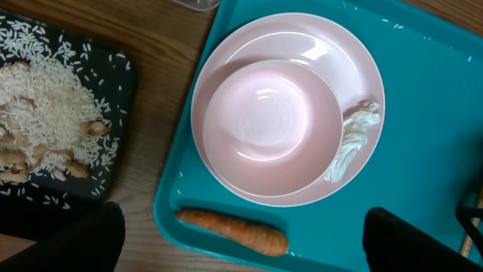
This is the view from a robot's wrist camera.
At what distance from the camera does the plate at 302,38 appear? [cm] The depth is 27.4 cm.
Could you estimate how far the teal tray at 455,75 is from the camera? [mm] The teal tray at 455,75 sits about 312 mm away.
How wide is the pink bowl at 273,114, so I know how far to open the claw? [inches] Around 4.9 in across.
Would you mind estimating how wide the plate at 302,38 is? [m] The plate at 302,38: about 0.185 m.
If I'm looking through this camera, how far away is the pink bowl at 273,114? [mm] Its depth is about 291 mm.
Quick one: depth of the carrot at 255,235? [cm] 30.3 cm from the camera.
